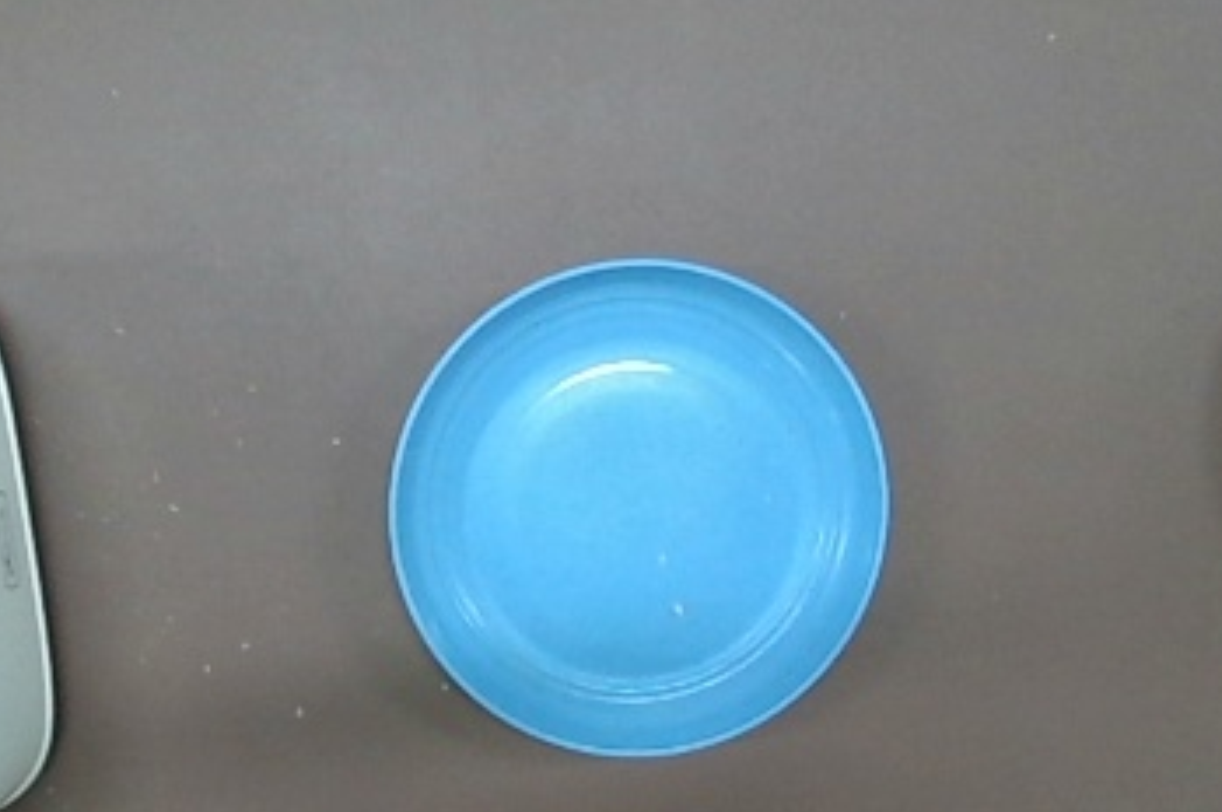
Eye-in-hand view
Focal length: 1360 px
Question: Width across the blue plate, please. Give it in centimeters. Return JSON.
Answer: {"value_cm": 19.7}

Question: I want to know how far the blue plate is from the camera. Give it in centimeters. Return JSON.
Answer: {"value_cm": 55.3}

